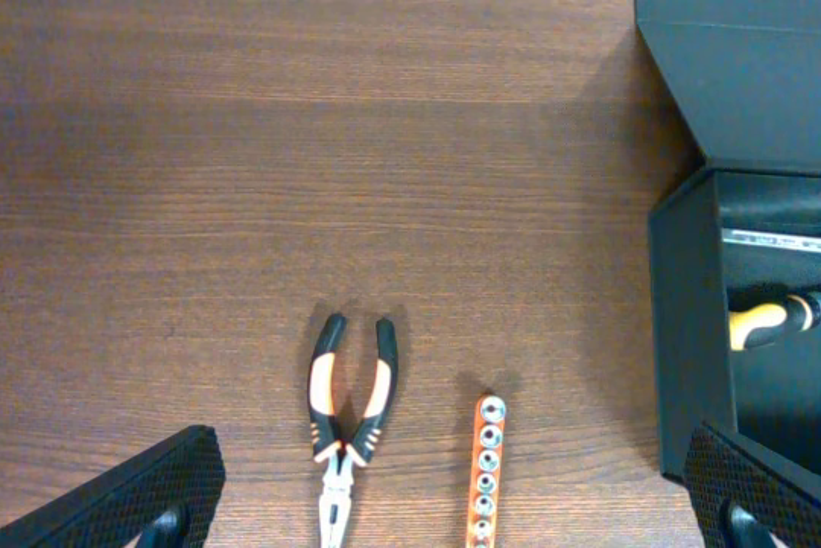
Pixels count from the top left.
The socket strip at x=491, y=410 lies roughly 222 mm from the fingertips.
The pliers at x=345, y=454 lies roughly 231 mm from the fingertips.
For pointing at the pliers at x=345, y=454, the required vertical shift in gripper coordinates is down.
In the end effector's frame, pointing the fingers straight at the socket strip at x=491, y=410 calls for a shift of 22 mm to the right and 140 mm down.
